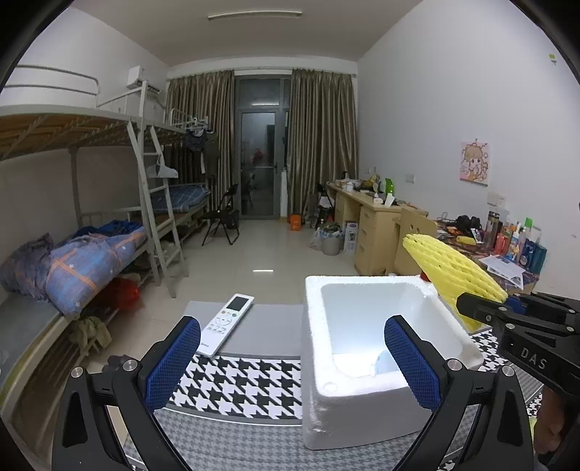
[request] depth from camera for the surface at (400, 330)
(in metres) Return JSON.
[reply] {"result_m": 0.09}
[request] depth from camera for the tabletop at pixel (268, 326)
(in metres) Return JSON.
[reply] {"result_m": 0.43}
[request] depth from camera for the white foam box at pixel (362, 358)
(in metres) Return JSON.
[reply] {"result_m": 0.31}
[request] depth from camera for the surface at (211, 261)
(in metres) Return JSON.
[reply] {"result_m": 2.35}
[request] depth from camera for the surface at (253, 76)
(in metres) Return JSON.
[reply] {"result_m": 2.88}
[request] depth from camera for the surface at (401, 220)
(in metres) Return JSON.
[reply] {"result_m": 1.27}
